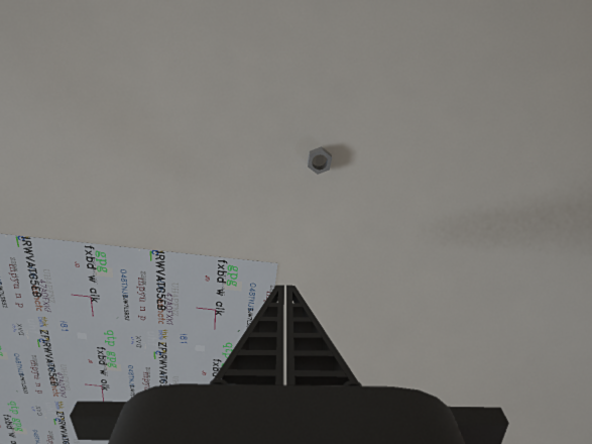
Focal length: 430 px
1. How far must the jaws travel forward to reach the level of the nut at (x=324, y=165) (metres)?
0.038 metres
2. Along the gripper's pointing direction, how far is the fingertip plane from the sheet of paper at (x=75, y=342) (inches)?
1.6 inches
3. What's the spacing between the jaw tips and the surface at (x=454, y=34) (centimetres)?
11.8 centimetres
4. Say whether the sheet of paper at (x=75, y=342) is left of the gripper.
Yes
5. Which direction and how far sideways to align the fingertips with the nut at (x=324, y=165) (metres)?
Right 0.016 metres
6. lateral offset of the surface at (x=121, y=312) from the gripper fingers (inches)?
Left 3.5 inches
